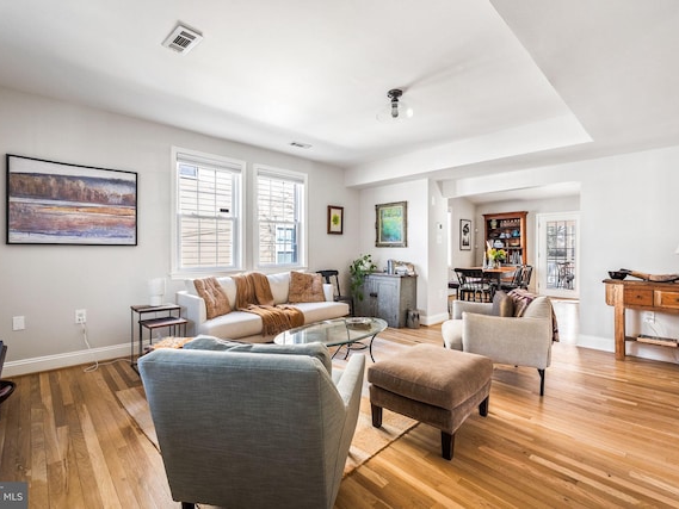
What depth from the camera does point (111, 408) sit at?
2.43 m

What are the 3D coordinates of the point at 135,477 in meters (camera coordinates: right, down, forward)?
(-1.05, 1.15, 1.71)

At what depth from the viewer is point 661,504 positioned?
1605mm

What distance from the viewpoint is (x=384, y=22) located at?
2082mm

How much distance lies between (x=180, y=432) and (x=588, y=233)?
15.4 ft

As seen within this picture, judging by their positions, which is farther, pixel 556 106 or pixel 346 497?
pixel 556 106

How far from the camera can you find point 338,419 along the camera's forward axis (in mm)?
1265

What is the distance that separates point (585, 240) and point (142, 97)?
5063mm

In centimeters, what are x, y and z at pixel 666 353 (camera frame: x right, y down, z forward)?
(342, 104, 369)

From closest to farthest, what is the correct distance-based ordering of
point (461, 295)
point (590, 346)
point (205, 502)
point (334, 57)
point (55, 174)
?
point (205, 502) < point (334, 57) < point (55, 174) < point (590, 346) < point (461, 295)

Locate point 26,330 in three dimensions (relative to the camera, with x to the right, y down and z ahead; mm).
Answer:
(-2861, 698, 2993)

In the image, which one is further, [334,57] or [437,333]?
[437,333]

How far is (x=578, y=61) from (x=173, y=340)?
3.14 metres

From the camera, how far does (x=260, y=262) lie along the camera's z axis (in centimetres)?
473

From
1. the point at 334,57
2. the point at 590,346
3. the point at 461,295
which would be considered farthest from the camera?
the point at 461,295

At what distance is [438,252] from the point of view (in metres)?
5.45

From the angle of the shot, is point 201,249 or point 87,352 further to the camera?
point 201,249

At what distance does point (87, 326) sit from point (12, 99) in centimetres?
217

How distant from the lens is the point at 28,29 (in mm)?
2092

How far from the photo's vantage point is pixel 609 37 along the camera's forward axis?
184 centimetres

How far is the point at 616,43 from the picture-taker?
190cm

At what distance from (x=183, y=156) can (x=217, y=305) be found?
182 cm

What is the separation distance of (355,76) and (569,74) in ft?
4.81
